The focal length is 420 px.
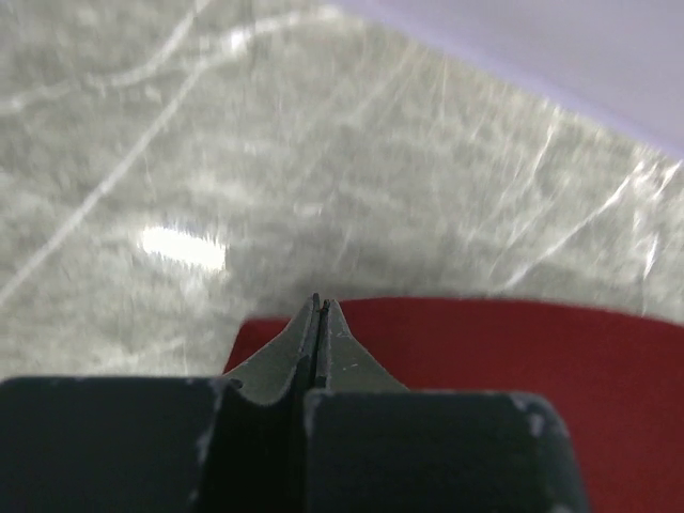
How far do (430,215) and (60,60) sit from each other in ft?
0.723

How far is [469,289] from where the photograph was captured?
10.41 inches

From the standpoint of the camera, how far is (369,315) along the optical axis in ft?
0.786

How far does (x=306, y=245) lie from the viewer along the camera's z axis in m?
0.243

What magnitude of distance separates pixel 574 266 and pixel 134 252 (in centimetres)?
27.5

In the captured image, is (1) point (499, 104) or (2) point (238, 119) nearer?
(2) point (238, 119)

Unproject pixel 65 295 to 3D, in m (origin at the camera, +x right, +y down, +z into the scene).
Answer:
(-0.143, 0.019, 0.216)

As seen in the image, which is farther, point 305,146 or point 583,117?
point 583,117

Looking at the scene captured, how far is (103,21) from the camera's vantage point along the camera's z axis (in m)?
0.221

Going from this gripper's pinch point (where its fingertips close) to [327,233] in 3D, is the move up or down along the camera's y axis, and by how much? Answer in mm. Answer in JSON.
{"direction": "up", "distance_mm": 33}

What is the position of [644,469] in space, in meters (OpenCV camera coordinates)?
(0.186, 0.129, 0.253)

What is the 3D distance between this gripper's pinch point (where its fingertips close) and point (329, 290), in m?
0.096

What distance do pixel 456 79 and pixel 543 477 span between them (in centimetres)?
27.4

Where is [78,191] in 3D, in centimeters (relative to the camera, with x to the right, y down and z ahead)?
(-13.8, -3.5, 21.8)

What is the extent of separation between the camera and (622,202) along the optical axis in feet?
0.949

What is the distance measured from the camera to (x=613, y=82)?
25.6cm

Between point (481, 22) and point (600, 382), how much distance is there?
0.222 m

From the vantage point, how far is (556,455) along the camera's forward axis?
0.099 feet

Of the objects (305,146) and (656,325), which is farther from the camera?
(656,325)

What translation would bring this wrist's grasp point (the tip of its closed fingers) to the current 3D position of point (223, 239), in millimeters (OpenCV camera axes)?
(-59, -28, 84)

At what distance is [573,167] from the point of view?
28.1 cm

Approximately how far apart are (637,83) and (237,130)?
242mm

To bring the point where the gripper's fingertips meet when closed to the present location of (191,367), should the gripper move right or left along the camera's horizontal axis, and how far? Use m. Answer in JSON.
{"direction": "left", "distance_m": 0.076}

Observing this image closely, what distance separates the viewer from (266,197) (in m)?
0.238

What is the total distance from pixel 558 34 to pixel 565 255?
0.446ft
